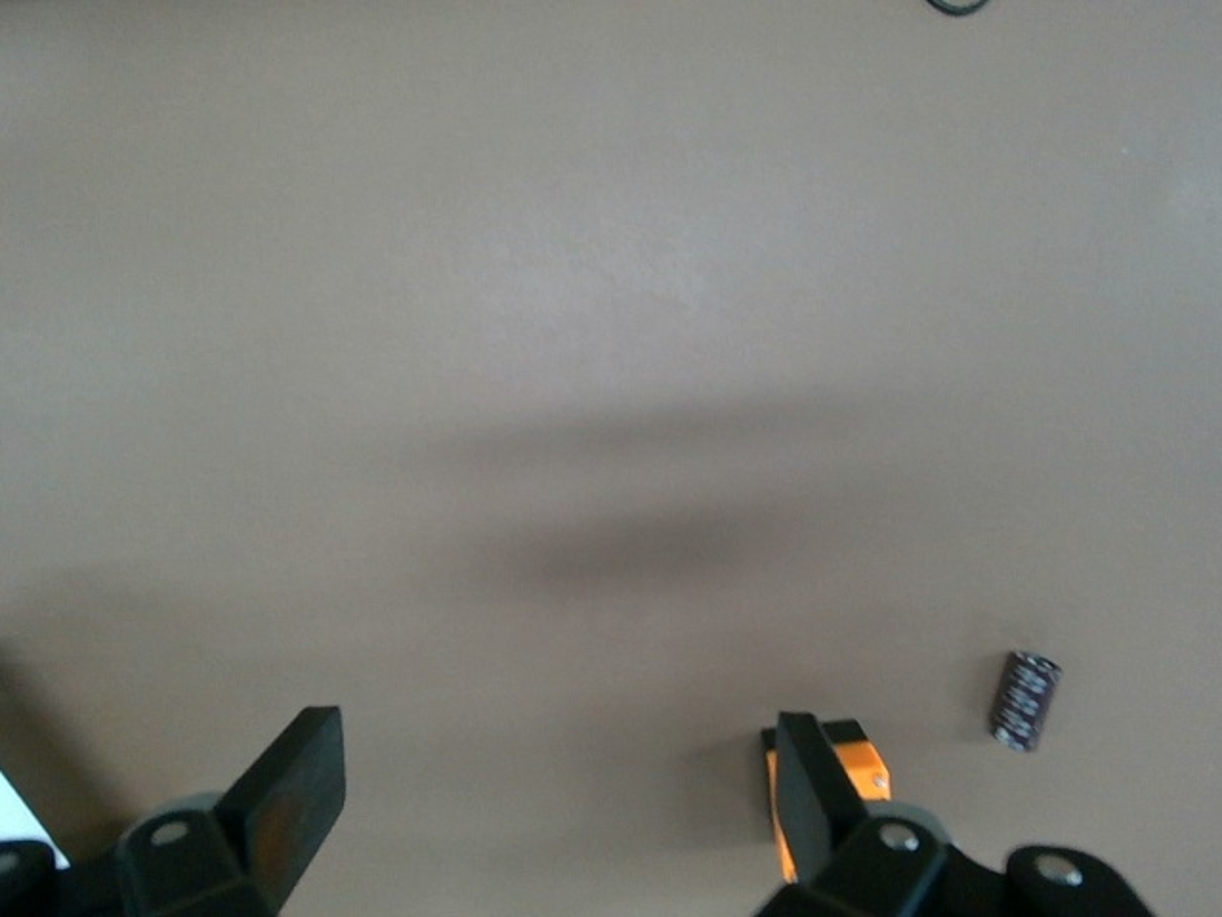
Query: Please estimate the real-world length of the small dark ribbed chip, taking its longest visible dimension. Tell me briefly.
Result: Probably 66 millimeters.
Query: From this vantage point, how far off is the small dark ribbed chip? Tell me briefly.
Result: I'd say 495 millimeters.
